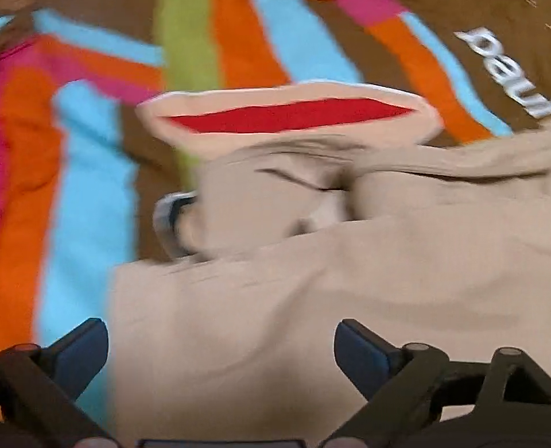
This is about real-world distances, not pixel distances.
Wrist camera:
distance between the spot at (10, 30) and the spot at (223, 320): 15.0 inches
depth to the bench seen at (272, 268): not in this picture
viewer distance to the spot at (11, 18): 14.4 inches
